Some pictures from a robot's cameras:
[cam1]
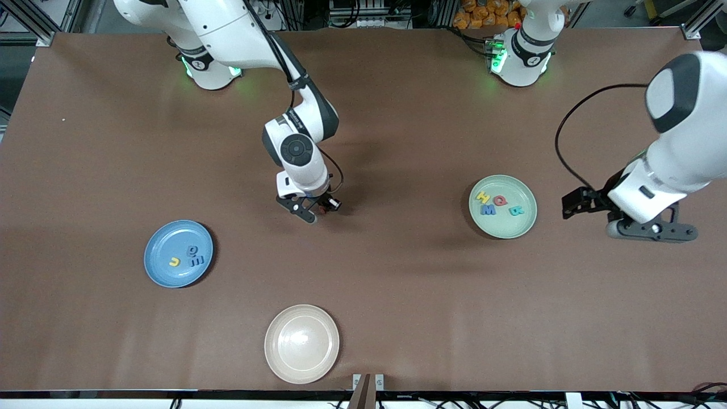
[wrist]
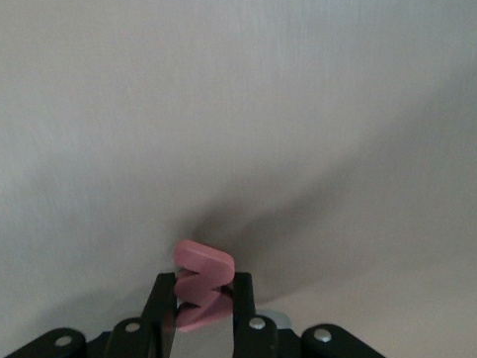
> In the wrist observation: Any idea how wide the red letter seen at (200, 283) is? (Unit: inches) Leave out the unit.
0.8
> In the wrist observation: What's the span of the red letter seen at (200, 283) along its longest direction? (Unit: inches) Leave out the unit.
1.3
